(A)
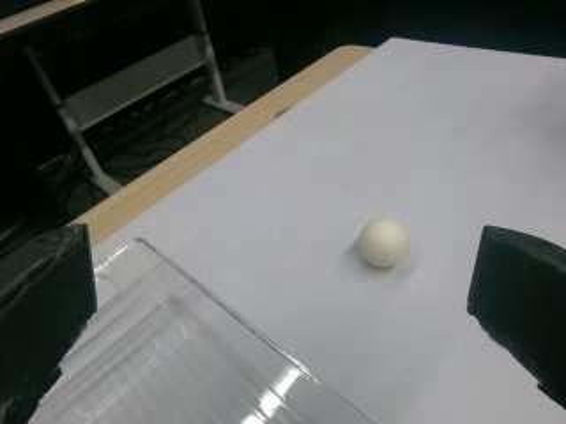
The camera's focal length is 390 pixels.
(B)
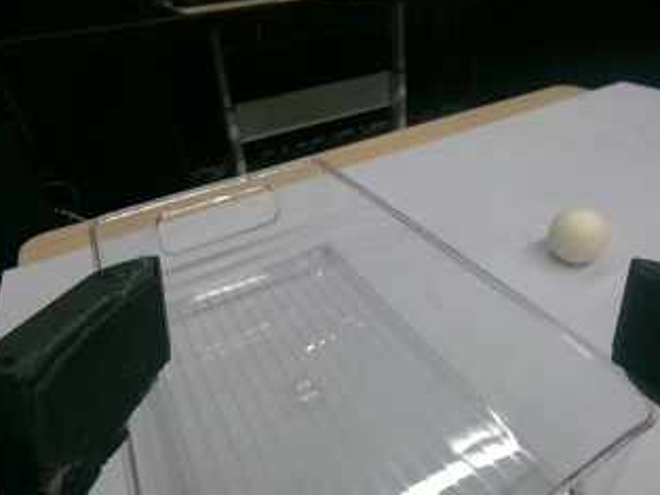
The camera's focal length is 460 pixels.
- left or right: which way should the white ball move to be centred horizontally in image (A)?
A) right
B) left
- B) left
